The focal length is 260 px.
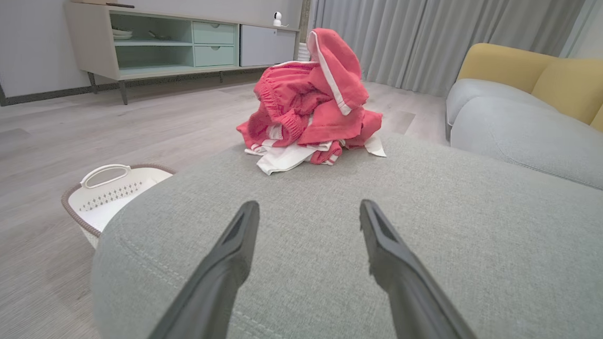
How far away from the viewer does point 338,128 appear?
328mm

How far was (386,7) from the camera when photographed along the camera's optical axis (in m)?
3.337

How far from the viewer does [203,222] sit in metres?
0.241

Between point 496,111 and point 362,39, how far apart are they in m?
3.012

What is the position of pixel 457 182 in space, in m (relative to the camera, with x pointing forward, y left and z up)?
(0.323, -0.200, -0.016)

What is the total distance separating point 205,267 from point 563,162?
81.3 cm

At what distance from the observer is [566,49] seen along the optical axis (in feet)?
8.472

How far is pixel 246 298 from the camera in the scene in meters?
0.184

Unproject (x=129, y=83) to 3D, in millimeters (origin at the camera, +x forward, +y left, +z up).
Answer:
(1944, 1265, 631)

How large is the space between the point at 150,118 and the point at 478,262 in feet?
5.227

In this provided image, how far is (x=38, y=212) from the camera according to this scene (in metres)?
0.711

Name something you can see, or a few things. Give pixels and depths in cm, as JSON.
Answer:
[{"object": "low cabinet", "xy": [171, 45], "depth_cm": 171.6}]

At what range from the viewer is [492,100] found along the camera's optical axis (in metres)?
1.248

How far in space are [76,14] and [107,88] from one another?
47.4 cm

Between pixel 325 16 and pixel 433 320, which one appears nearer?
pixel 433 320

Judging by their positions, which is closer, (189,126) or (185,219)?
(185,219)

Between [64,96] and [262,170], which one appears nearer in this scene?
[262,170]

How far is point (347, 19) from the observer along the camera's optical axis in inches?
141.50
